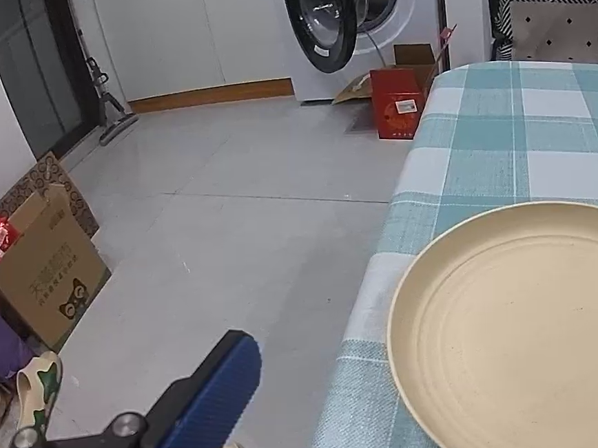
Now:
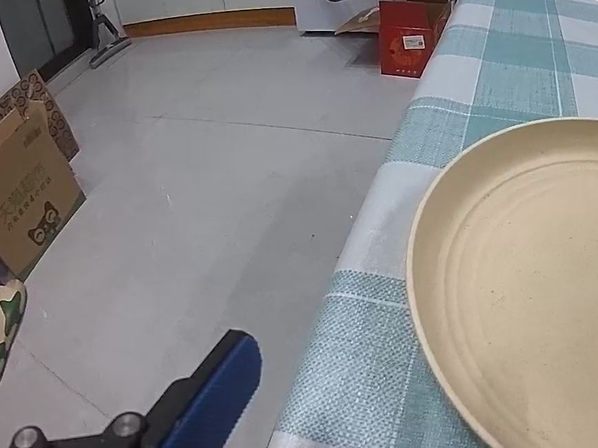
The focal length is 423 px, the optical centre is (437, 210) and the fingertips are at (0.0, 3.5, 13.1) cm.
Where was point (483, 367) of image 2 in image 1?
[446, 400]
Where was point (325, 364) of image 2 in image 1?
[339, 405]
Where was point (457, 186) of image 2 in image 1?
[424, 273]
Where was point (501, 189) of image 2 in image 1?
[459, 269]
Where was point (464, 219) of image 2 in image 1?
[432, 295]
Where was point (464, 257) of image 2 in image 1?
[431, 323]
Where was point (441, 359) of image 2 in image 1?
[414, 398]
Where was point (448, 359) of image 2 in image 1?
[420, 397]
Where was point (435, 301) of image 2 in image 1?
[409, 357]
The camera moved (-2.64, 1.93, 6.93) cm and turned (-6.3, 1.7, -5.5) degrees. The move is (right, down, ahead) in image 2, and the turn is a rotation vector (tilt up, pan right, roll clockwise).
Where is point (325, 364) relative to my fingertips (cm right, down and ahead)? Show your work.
Match in image 1: (339, 405)
Lens distortion: too large to triangulate
Depth by eye: about 14.4 cm
Right of the camera: about -4.1 cm
Down from the camera: about 5.6 cm
From the fingertips = (right, down, depth) - fingertips = (-4.1, 5.6, 14.4) - (0.0, 3.5, 13.1) = (-4.1, 2.1, 1.3) cm
Between the fingers? no
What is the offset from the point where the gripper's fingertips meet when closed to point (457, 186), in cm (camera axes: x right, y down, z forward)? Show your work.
Match in image 1: (424, 273)
Lens distortion: small
Without the rotation = (424, 273) rotated by (6.3, -1.7, 5.5) degrees = (408, 224)
Disparity in x = 408 - 457 = -49 px
Pixels from centre = 408 - 437 = -29 px
Depth = (focal length * move right - pixels from centre * move ahead) / disparity = (423 * (-2.64) - (-29) * 6.93) / (-49) = (-1116.72 - (-200.97)) / (-49) = -915.75 / (-49) = 18.7 cm
Right of the camera = (x - centre x) * depth / focal length = (457 - 437) * 18.7 / 423 = 0.9 cm
Down from the camera = (y - centre y) * depth / focal length = (186 - 210) * 18.7 / 423 = -1.1 cm
From the fingertips = (right, down, depth) - fingertips = (0.9, -1.1, 18.7) - (0.0, 3.5, 13.1) = (0.9, -4.6, 5.6) cm
Between the fingers? no
